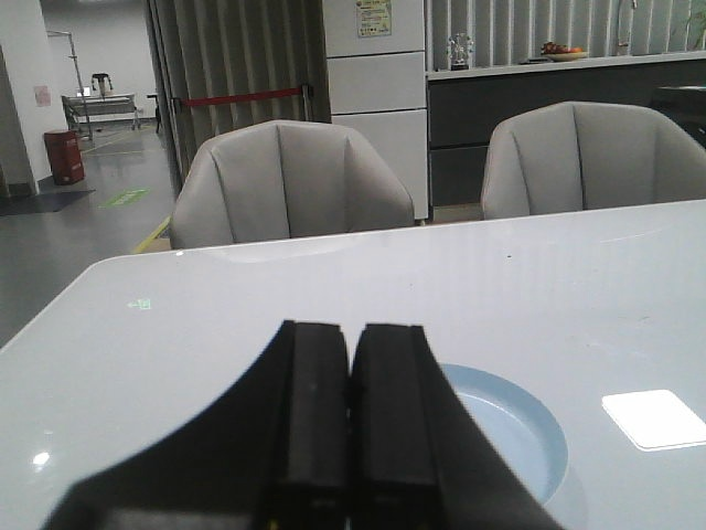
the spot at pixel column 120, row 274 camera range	0.814m
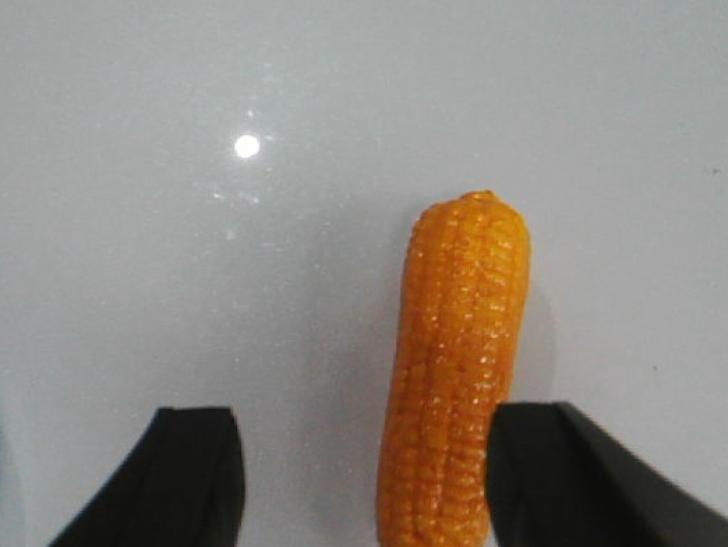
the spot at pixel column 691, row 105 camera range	0.290m
